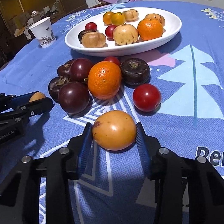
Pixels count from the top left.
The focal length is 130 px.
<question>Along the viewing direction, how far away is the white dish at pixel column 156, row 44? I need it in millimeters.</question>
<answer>The camera is separated from the white dish at pixel column 156, row 44 by 187 millimeters.</answer>
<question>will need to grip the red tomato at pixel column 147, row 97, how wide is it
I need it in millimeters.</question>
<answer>The red tomato at pixel column 147, row 97 is roughly 30 millimeters across.</answer>
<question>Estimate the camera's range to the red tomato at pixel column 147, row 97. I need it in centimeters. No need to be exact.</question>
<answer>The distance from the camera to the red tomato at pixel column 147, row 97 is 13 centimeters.</answer>
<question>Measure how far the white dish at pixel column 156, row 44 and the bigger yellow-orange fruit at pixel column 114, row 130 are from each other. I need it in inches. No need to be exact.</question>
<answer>The Euclidean distance from the white dish at pixel column 156, row 44 to the bigger yellow-orange fruit at pixel column 114, row 130 measures 6 inches.</answer>
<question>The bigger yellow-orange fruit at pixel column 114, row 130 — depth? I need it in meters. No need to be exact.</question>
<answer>Looking through the camera, the bigger yellow-orange fruit at pixel column 114, row 130 is about 0.10 meters away.</answer>
